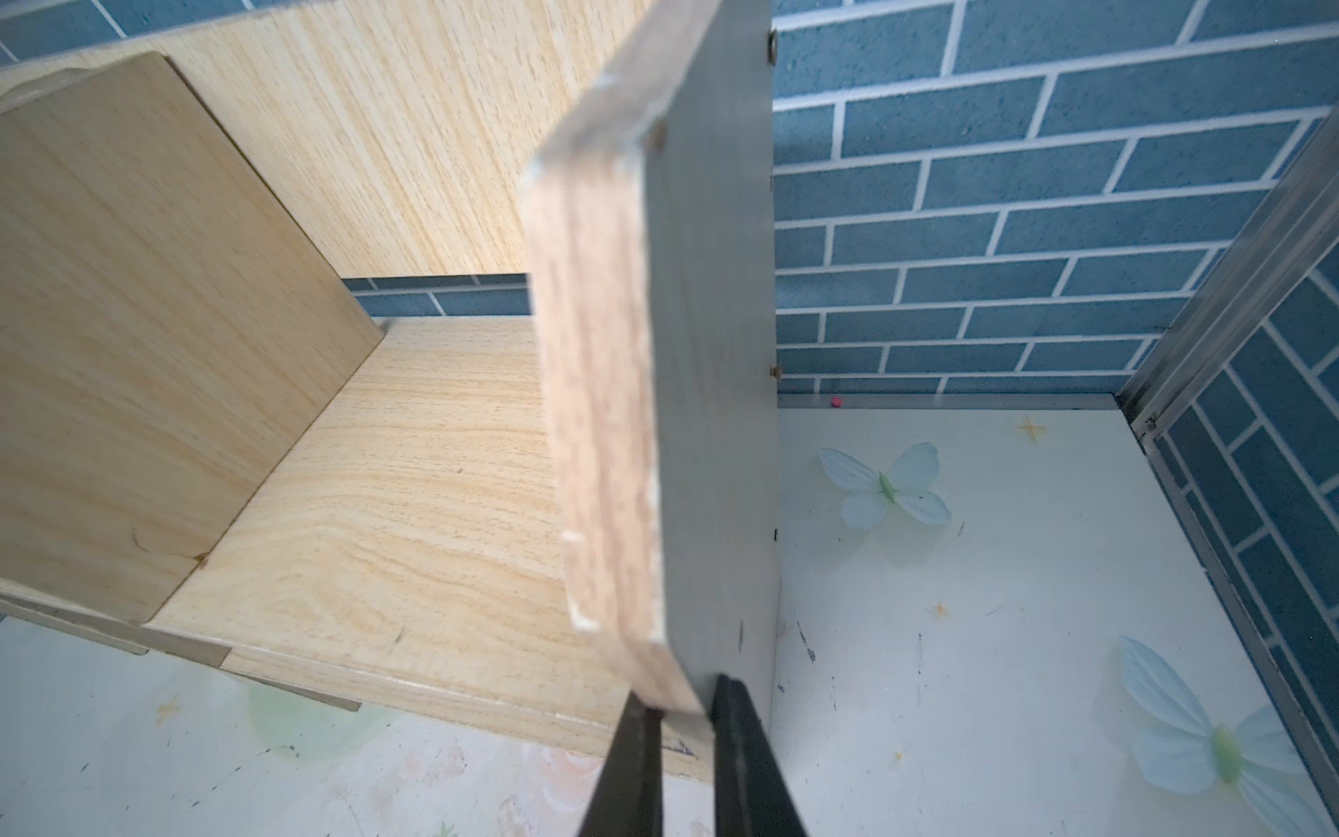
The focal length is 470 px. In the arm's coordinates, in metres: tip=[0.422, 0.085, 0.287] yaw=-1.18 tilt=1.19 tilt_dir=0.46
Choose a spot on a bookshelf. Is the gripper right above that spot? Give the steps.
Bookshelf: at (436, 471)
Where the gripper would land: (675, 699)
Gap right in the picture ≈ -0.099 m
Gap up in the picture ≈ 0.085 m
Picture right, in the arm's axes = (cos(yaw), sin(yaw)) = (cos(-1.18), sin(-1.18)) = (0.381, -0.925)
Picture up, in the arm's axes = (-sin(yaw), cos(yaw)) = (0.925, 0.381)
Move = gap right * picture right + gap up * picture up = -0.099 * (0.381, -0.925) + 0.085 * (0.925, 0.381) = (0.041, 0.124) m
Goal = tip + move = (0.422, 0.085) + (0.041, 0.124) = (0.463, 0.209) m
Length of the move = sqrt(0.041^2 + 0.124^2) = 0.131 m
Lined up (within 0.02 m)? 0.131 >= 0.02, so no
